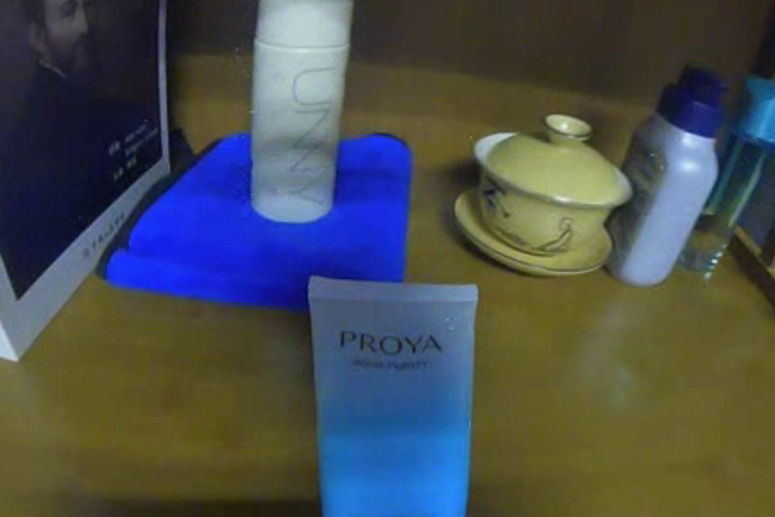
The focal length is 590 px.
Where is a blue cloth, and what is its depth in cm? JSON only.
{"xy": [231, 253], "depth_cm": 24.8}
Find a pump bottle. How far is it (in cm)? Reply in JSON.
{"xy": [299, 74], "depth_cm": 22.5}
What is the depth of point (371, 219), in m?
0.285
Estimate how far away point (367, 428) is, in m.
0.115
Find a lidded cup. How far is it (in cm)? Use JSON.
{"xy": [548, 190], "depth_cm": 25.3}
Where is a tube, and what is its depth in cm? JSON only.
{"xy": [392, 432], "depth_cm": 11.6}
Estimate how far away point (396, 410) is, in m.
0.115
